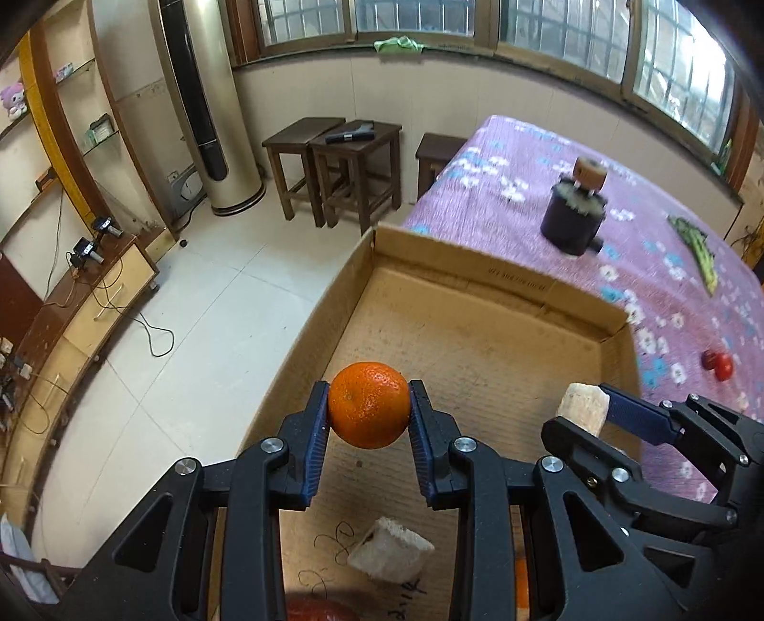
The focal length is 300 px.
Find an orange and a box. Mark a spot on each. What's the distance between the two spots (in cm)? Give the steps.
Orange: pixel (370, 404), depth ≈ 9.8 cm
Box: pixel (497, 337), depth ≈ 18.1 cm
Offset in the image plane ≈ 8.6 cm
Depth offset = 18.1 - 9.8 = 8.3 cm
Total distance = √(offset in the image plane² + depth offset²) = √(8.6² + 8.3²) = 12.0 cm
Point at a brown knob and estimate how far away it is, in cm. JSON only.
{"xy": [590, 173], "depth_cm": 18.5}
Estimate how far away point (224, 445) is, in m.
0.851
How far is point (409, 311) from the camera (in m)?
0.191
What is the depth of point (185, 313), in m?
1.188
